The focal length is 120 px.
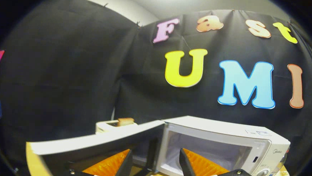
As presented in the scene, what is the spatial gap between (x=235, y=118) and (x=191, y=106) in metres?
0.262

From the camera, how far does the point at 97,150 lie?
12.7cm

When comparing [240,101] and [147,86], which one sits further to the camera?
[147,86]

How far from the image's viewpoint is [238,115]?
45.9 cm

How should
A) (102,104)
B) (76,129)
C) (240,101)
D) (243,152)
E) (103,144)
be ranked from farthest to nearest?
(102,104)
(76,129)
(240,101)
(243,152)
(103,144)

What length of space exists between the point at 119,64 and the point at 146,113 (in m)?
0.583

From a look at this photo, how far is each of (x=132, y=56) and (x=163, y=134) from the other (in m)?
0.909

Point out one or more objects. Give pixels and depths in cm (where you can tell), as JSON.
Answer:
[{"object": "pale toaster", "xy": [111, 125], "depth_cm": 48.2}, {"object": "round dial", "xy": [263, 174]}, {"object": "white microwave", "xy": [228, 143], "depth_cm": 20.8}]

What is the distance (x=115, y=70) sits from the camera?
997 mm

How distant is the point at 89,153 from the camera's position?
0.374 ft

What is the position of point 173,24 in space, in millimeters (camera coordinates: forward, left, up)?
(903, -154, 665)

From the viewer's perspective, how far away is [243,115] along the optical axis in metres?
0.444

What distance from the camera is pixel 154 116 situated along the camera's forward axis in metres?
0.761

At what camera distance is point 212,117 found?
21.43 inches

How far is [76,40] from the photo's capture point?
27.09 inches

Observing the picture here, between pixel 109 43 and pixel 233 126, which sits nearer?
pixel 233 126

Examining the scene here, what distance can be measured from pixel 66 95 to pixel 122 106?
1.594 feet

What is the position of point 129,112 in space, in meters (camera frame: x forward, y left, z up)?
(0.892, 0.211, -0.220)
